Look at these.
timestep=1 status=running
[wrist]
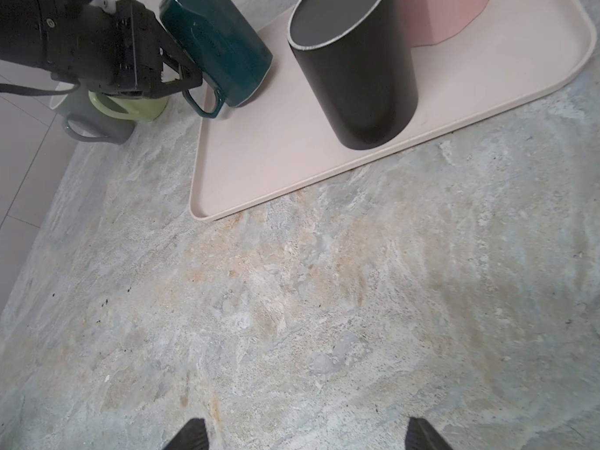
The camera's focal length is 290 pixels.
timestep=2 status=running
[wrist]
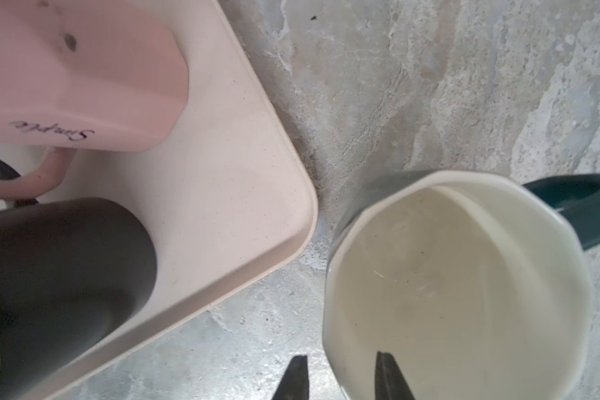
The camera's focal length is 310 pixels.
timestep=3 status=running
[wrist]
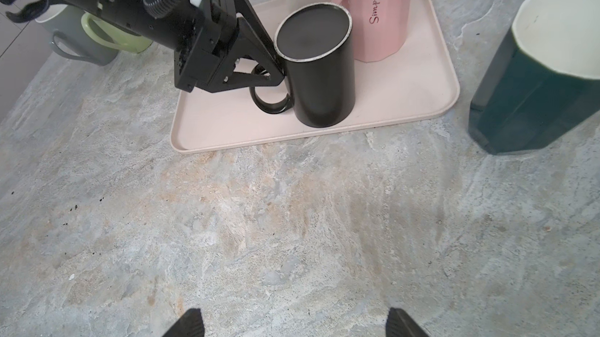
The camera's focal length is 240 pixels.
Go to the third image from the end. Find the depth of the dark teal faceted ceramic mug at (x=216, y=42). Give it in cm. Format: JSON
{"answer_cm": 33.8}

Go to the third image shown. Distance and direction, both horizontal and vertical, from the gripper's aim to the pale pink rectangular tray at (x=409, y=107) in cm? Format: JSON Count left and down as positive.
{"left_cm": -13.7, "down_cm": -3.0}

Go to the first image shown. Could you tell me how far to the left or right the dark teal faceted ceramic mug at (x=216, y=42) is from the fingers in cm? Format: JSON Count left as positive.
{"left_cm": 10.6}

